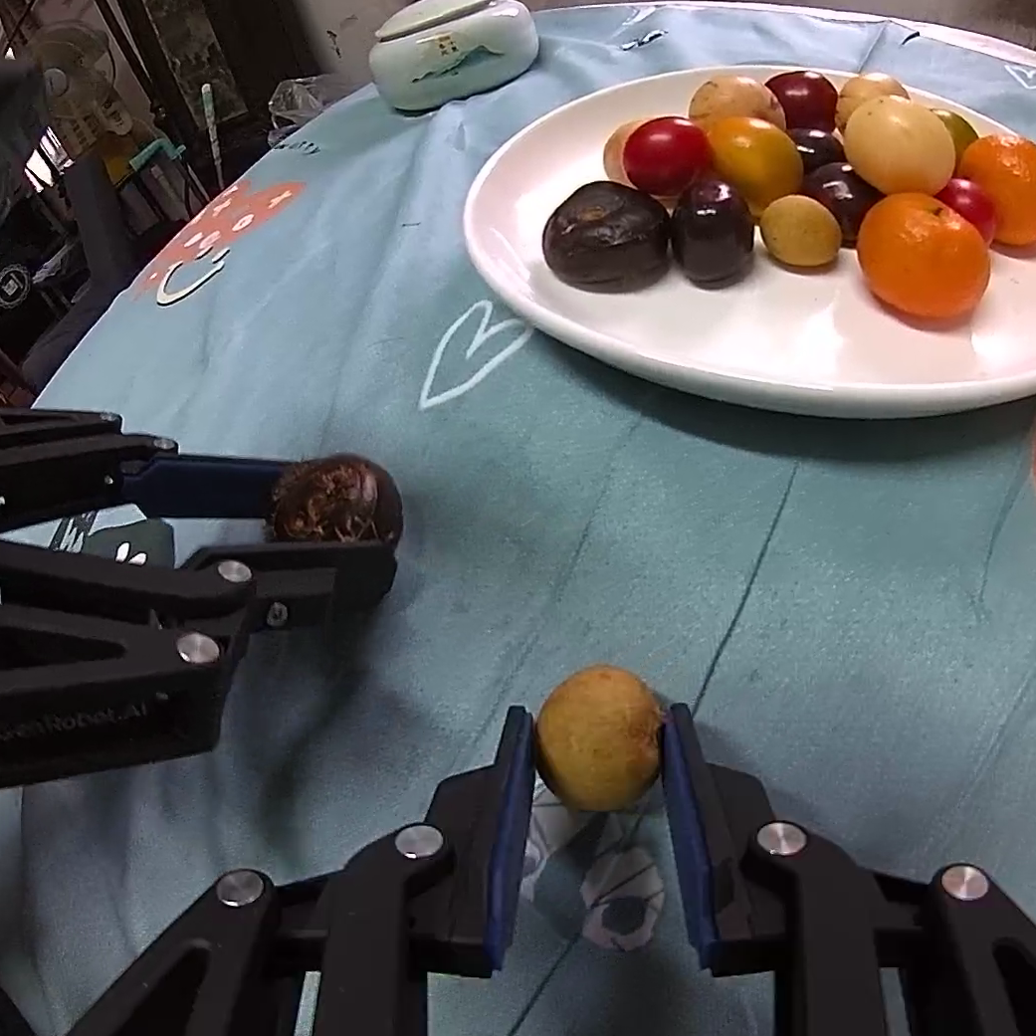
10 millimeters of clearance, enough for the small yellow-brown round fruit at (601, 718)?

Nope.

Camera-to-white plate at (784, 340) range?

Approx. 173 millimeters.

